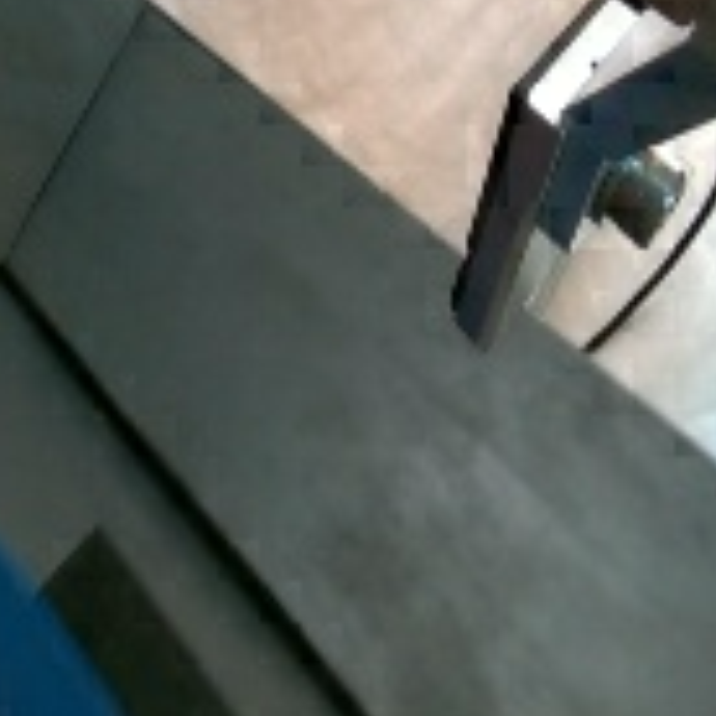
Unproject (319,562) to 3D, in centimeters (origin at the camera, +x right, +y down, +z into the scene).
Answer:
(-1.9, 6.9, 37.6)

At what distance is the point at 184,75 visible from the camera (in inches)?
21.34

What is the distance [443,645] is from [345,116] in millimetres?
339

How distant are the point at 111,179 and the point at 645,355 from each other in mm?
344

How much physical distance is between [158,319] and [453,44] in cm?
27.6

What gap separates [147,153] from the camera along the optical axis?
0.50m

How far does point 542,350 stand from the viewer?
455mm

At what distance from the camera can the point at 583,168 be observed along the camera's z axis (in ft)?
0.35

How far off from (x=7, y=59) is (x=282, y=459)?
0.815ft

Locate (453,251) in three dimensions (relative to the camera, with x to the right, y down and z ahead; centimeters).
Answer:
(5.5, -4.7, 48.5)

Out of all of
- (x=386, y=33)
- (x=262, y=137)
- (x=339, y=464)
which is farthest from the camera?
(x=386, y=33)

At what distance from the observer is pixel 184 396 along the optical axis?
412mm

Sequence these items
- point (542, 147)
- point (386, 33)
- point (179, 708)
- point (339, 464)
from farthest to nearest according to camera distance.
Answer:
point (386, 33), point (339, 464), point (179, 708), point (542, 147)

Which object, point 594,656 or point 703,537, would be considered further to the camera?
point 703,537

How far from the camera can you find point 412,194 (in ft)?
1.95

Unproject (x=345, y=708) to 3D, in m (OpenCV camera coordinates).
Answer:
(-0.007, 0.109, 0.352)

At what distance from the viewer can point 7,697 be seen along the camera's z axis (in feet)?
0.42

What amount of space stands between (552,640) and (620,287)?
0.23 meters

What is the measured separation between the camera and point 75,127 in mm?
505

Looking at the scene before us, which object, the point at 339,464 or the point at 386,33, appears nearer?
the point at 339,464

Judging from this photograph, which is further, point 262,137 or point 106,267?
point 262,137

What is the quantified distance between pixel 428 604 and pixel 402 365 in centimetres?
10.1

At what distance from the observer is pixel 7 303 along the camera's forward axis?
43.2cm
